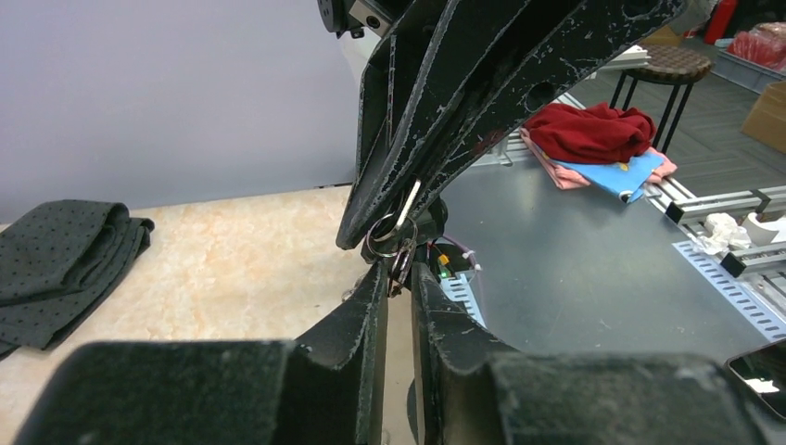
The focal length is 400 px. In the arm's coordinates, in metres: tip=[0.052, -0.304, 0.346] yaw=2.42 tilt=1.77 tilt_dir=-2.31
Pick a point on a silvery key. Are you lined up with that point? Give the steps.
Silvery key: pixel (409, 197)
Spot straight below the gripper: (399, 274)
Gap right in the image ~ 0.005 m
Gap up in the image ~ 0.002 m
Image right, in the arm's axes = (cos(yaw), sin(yaw)) = (cos(2.42), sin(2.42)) = (-0.751, 0.661)
Image up, in the arm's axes = (-sin(yaw), cos(yaw)) = (-0.661, -0.751)
Move = gap right * image right + gap up * image up = 0.005 * (-0.751, 0.661) + 0.002 * (-0.661, -0.751) = (-0.005, 0.002) m
Target = tip + move = (0.052, -0.304) + (-0.005, 0.002) = (0.047, -0.302) m
Distance to move = sqrt((-0.005)**2 + 0.002**2) = 0.005 m
Lined up (within 0.02 m)? 0.005 < 0.02, so yes
